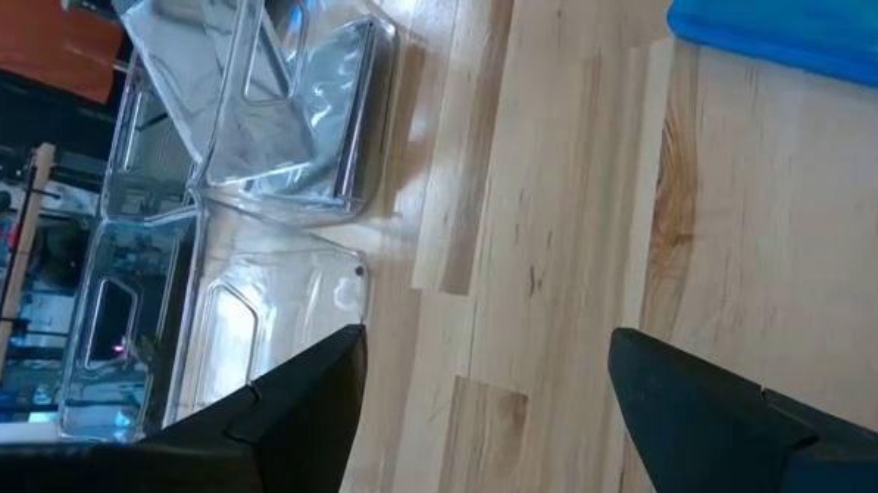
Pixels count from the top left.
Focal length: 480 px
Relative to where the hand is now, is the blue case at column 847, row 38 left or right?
right
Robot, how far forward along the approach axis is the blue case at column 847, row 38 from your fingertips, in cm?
6.9 cm
